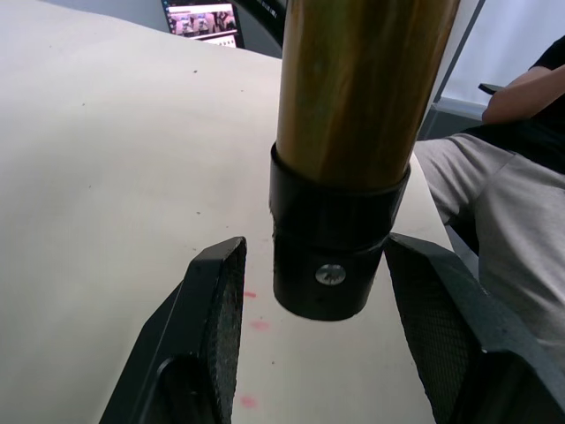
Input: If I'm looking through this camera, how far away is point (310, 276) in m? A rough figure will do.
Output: ~0.08 metres
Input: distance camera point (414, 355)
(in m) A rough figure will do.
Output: ~0.08 metres
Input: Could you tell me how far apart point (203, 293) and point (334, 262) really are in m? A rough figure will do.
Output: ~0.03 metres
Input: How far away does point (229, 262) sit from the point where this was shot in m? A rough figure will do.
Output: ~0.08 metres
